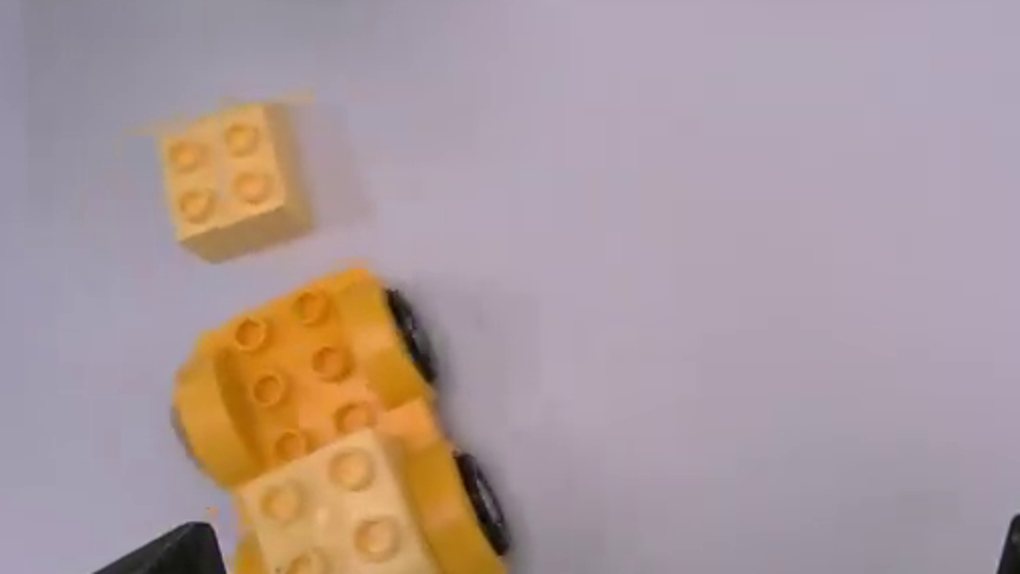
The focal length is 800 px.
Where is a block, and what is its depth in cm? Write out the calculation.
Location: (235, 195)
Edge pixels: (217, 113), (248, 252)
Apparent size = √((248 - 217)² + (252 - 113)²) = 142 px
Actual size ≈ 4.1 cm
Depth = focal length · actual size / apparent size = 800 · 4.1 / 142 = 23.1 cm
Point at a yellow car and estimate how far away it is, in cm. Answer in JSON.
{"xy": [374, 542], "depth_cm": 16.8}
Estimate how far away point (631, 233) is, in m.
0.234
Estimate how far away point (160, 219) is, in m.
0.238
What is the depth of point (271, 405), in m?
0.193
